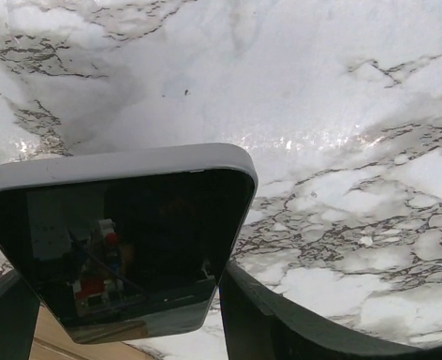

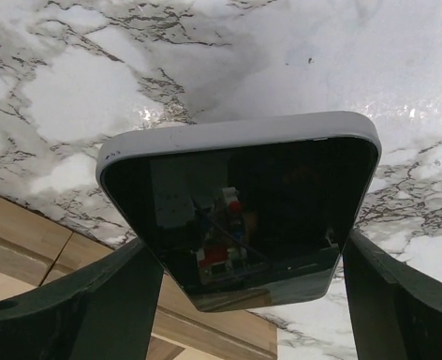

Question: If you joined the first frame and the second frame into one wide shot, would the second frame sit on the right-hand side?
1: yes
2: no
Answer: 2: no

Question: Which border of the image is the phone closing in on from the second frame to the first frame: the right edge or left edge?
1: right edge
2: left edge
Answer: 2: left edge

